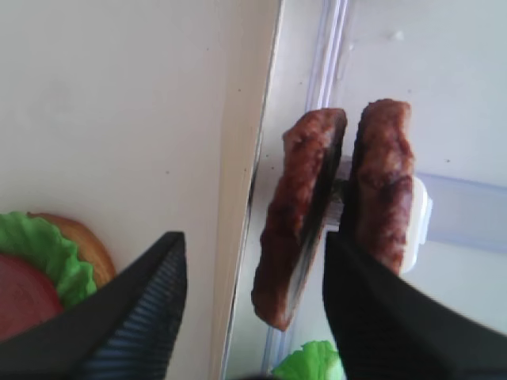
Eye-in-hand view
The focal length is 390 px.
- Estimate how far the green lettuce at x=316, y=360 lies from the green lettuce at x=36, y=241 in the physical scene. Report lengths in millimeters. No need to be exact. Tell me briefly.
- Best guess: 166 mm.
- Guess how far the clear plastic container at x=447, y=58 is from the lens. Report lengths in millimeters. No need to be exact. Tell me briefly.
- Approximately 188 mm.
